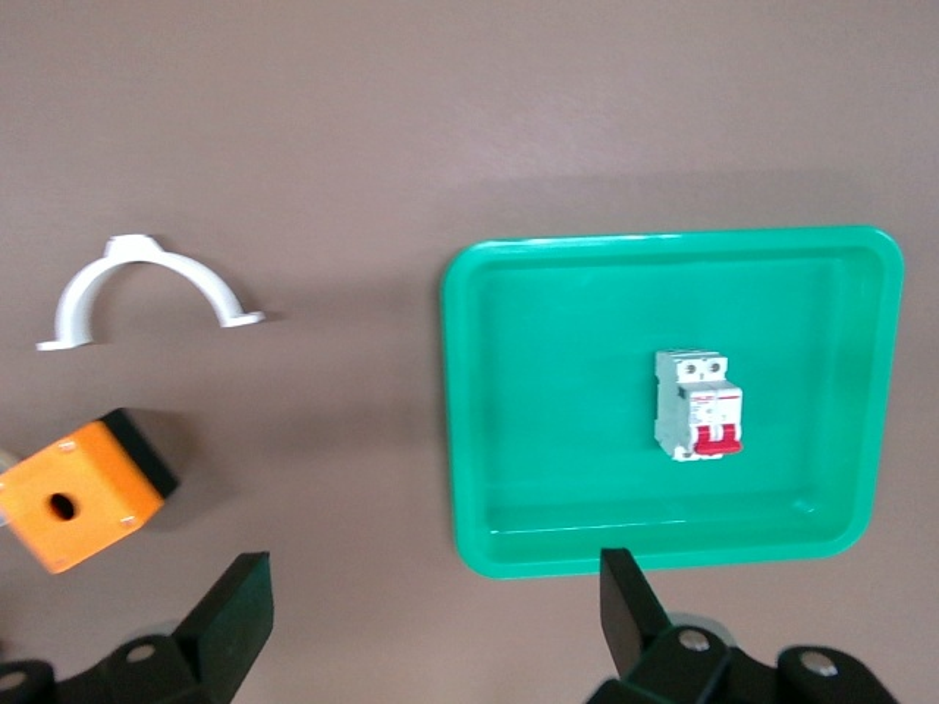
**Question:** Along the viewing direction, how far away is the breaker located at column 699, row 426? Use a full sentence.
**Answer:** The camera is separated from the breaker located at column 699, row 426 by 38 centimeters.

**Question:** Before grasping the breaker located at column 699, row 426, does the gripper need to go left?
**Answer:** No.

